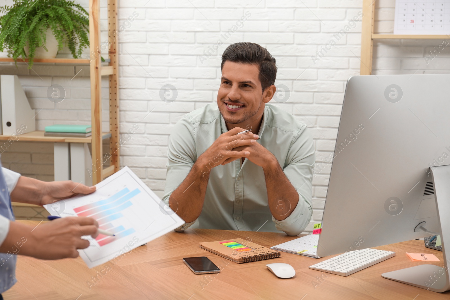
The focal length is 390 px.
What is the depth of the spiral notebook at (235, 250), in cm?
113.1
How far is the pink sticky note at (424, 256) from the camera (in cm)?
114.6
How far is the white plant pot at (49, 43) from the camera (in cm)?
233.6
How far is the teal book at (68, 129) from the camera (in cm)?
238.1
